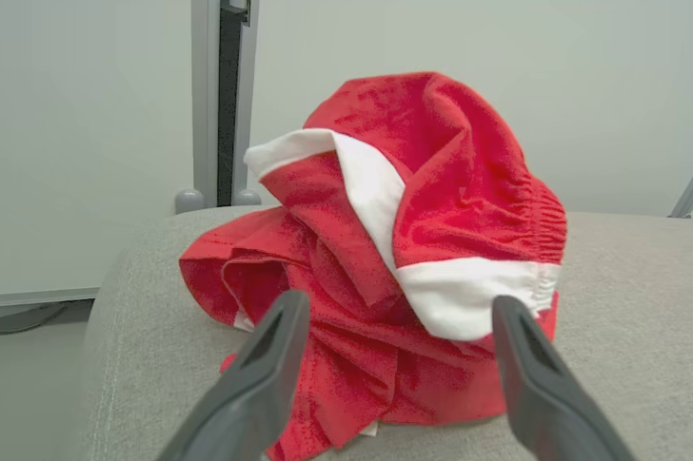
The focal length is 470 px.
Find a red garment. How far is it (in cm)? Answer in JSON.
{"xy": [417, 227], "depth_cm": 18.4}
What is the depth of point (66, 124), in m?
0.56
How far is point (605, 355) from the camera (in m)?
0.32
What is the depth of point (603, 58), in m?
0.82
